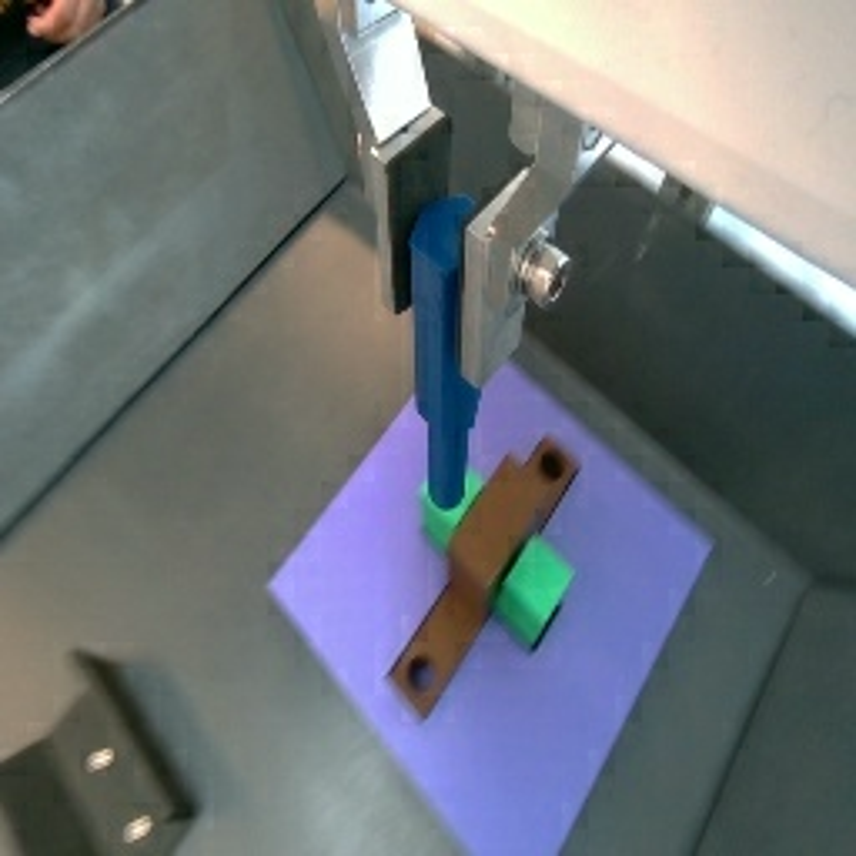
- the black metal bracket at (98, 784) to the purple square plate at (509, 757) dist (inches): 11.8
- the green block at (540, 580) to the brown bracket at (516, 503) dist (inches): 1.6
